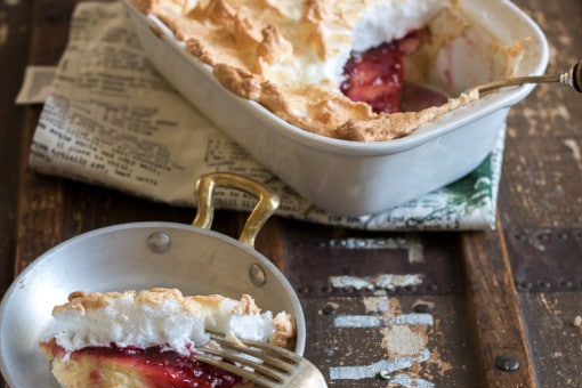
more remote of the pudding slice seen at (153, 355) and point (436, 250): point (436, 250)
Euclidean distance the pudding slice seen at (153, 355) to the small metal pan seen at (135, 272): 87 millimetres
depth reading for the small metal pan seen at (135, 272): 739 millimetres
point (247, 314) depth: 672 millimetres
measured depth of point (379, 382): 708 millimetres
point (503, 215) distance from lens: 794 millimetres
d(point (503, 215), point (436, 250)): 50 millimetres
